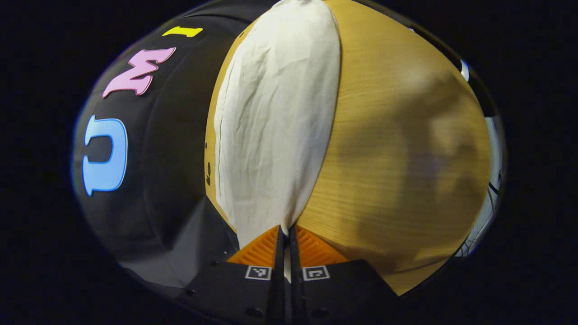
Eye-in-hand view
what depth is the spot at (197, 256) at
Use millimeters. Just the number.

403

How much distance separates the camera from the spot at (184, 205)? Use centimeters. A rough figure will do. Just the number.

48

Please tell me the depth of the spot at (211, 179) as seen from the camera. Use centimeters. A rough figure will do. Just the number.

45

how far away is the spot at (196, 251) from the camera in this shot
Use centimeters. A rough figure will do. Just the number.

42

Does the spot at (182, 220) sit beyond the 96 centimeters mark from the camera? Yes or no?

no

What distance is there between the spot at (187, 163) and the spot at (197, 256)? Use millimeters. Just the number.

469

